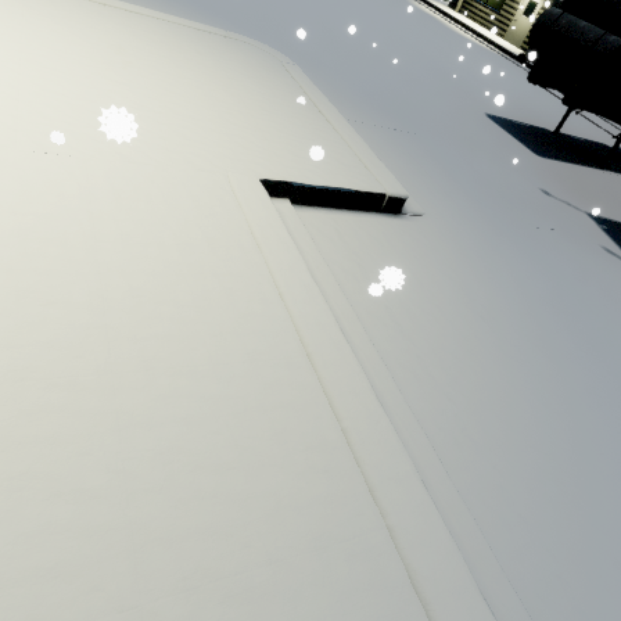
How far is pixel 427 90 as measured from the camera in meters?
11.8

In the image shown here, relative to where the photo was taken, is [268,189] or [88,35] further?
[88,35]

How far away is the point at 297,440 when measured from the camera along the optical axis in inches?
101

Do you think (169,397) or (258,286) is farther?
(258,286)

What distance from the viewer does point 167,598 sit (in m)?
1.78

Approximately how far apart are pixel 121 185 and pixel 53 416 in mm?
2390

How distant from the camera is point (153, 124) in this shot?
5.08 meters

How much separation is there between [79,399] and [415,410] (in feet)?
7.50

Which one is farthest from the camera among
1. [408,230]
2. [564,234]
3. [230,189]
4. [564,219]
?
[564,219]

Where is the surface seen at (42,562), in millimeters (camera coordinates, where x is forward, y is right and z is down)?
(1780, -1107, 1046)

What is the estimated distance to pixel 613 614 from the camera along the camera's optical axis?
8.22 ft

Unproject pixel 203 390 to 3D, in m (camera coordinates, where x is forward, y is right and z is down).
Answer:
(2.65, -0.64, 0.49)

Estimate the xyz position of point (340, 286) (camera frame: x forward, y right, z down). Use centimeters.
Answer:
(433, 30, -21)

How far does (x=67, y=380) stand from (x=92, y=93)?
398 centimetres

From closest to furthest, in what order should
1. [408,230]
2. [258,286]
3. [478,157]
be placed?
[258,286] → [408,230] → [478,157]

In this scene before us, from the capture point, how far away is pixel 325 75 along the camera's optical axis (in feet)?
32.2

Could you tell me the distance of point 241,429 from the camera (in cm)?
251

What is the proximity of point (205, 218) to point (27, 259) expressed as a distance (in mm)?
1445

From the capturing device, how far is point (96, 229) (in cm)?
347

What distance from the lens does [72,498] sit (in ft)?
6.53

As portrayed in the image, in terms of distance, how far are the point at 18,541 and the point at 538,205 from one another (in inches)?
336

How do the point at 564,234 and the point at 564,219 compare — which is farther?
the point at 564,219

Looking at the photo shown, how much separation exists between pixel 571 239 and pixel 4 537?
317 inches
